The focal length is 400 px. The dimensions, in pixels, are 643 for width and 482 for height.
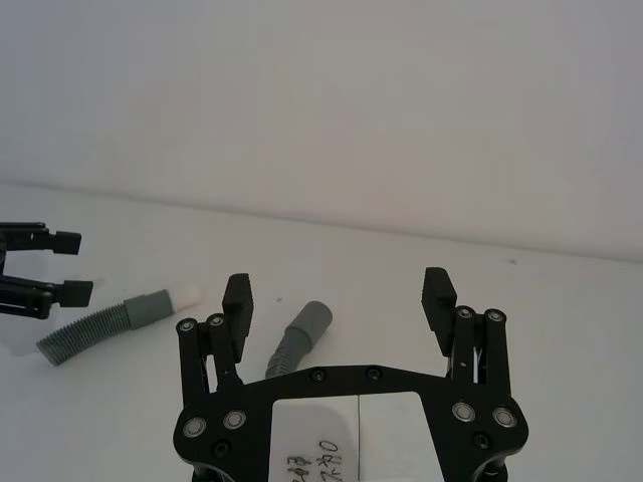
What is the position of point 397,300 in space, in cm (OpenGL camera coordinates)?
(7.5, -6.1, -40.0)

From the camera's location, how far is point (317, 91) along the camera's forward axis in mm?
415

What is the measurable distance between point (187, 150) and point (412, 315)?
336mm

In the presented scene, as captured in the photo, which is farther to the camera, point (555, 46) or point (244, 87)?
point (244, 87)

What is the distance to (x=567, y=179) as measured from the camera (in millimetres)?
406

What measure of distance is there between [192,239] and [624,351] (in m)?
0.46

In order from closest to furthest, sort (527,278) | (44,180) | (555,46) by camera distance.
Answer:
(555,46)
(527,278)
(44,180)

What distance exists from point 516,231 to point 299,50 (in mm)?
312

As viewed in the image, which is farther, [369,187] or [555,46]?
[369,187]

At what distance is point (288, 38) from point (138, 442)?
0.37m

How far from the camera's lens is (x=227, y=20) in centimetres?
39.5

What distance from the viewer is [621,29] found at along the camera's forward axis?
33.1 cm

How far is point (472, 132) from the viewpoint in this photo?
402mm

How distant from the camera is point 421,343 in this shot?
35.3 centimetres

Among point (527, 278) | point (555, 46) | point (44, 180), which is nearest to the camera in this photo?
point (555, 46)

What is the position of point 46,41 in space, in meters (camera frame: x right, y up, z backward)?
(-0.315, 0.227, -0.444)

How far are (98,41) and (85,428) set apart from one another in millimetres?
396

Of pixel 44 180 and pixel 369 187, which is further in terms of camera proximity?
pixel 44 180

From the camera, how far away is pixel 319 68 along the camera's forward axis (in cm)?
40.1

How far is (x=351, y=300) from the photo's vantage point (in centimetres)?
40.0

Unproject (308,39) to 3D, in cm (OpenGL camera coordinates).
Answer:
(-1.4, 19.9, -38.8)

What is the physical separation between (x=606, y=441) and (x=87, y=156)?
24.73 inches

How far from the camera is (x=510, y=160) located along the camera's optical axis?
0.41 m
